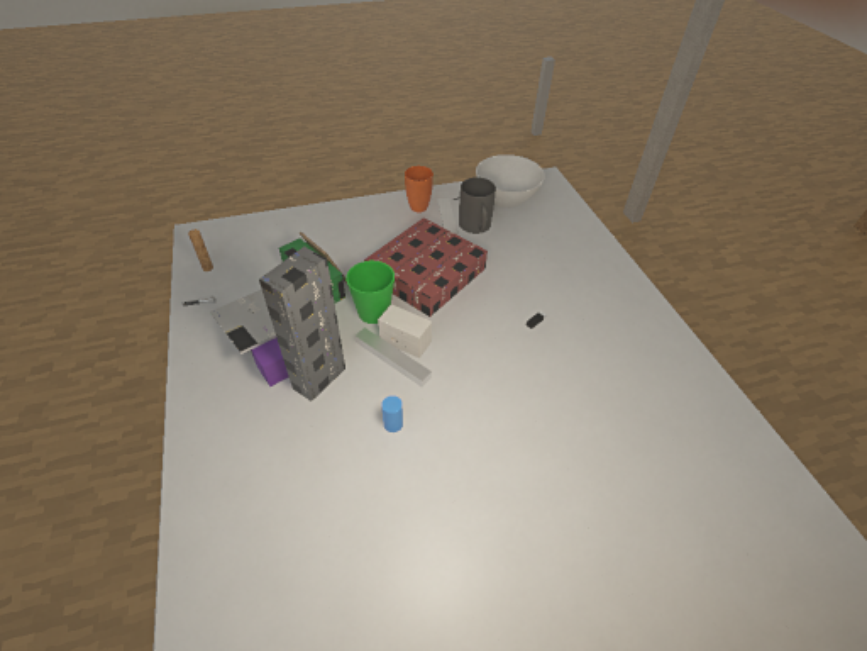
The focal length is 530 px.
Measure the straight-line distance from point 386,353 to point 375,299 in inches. About 3.6 inches.
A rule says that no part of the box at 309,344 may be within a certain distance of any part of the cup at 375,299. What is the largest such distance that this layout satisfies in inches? About 3.3 inches.
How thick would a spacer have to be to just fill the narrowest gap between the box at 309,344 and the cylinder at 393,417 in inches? About 4.4 inches.
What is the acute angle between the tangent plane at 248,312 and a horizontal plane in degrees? About 18°.
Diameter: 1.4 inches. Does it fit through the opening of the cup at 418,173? Yes.
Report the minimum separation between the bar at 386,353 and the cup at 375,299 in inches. About 0.8 inches.
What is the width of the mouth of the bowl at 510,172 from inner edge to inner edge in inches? About 5.6 inches.
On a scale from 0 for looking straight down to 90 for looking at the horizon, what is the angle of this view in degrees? About 42°.
